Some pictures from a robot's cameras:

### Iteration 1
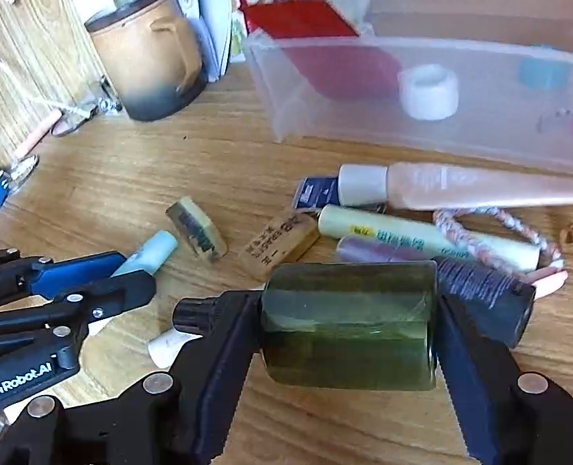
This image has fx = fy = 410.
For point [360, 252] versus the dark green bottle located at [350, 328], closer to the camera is the dark green bottle located at [350, 328].
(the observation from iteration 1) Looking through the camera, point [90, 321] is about 16.4 centimetres away.
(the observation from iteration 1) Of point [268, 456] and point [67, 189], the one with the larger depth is point [67, 189].

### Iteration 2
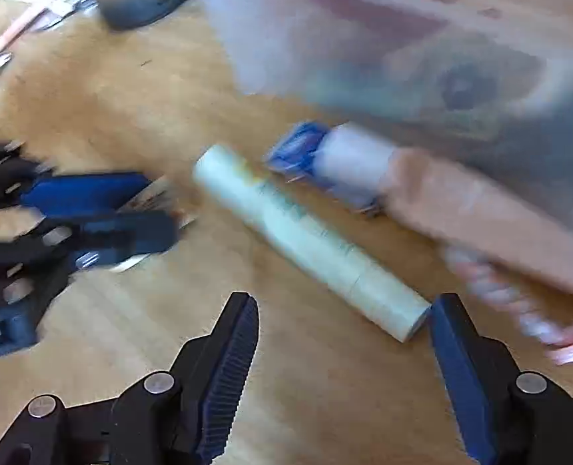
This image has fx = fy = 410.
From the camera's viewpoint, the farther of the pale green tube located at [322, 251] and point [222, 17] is point [222, 17].

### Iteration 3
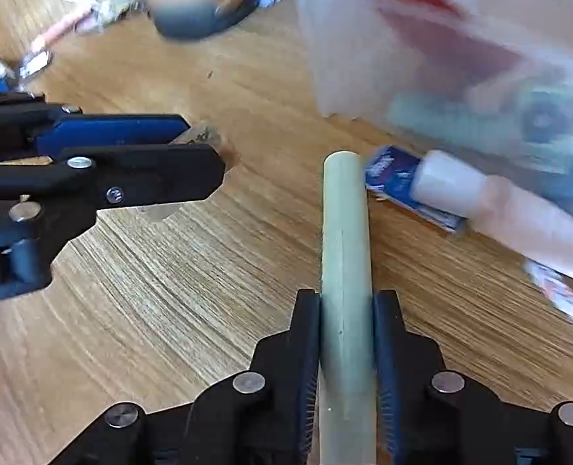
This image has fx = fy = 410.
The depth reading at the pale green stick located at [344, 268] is 12.0 centimetres.
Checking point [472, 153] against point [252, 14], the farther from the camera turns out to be point [252, 14].

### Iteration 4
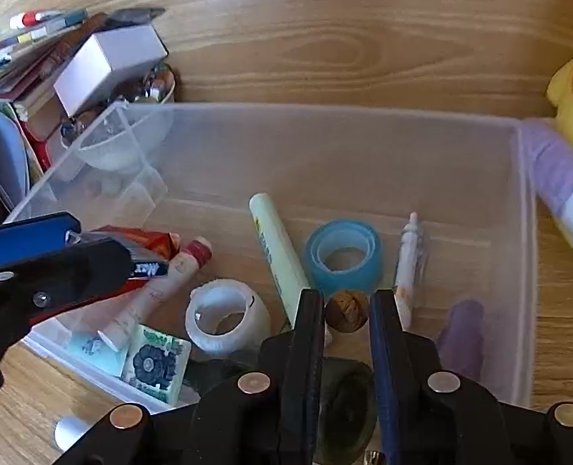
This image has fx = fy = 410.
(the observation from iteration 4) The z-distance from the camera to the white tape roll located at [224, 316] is 19.4 centimetres.
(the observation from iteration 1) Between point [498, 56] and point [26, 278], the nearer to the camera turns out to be point [498, 56].
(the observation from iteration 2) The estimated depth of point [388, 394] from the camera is 11.9 centimetres.
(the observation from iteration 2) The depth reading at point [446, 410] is 11.2 centimetres.
